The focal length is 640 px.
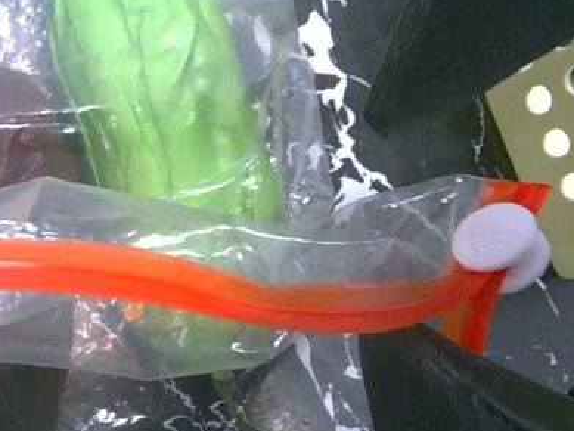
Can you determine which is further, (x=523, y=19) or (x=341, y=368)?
(x=341, y=368)

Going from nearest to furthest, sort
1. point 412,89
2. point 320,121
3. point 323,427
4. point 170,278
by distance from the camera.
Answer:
1. point 170,278
2. point 412,89
3. point 323,427
4. point 320,121

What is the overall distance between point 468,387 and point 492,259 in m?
0.034

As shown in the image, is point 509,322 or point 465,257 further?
point 509,322

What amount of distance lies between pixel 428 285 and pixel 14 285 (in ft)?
0.235

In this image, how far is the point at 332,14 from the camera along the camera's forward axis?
21.3cm

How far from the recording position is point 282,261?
0.358 ft

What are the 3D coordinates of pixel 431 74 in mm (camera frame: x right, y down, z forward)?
(31, -31, 143)

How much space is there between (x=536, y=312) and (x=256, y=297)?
0.154 meters

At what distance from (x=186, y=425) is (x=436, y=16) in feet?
0.369

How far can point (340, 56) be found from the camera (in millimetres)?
210

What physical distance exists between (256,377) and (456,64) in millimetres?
93

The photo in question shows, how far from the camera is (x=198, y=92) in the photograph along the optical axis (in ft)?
0.455

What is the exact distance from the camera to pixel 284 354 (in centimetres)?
17.7

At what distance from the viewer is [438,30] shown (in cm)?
13.4

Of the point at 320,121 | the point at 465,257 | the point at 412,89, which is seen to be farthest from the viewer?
the point at 320,121

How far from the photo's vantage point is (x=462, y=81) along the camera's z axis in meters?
0.148

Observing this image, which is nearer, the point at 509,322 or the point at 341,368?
the point at 341,368

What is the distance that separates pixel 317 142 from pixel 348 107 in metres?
0.018

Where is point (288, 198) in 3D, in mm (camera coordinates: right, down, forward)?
(0, -5, 183)

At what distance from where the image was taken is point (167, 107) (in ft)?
0.445

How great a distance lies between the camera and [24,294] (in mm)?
89

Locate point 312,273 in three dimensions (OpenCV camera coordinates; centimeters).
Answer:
(0.4, 1.0, 11.1)
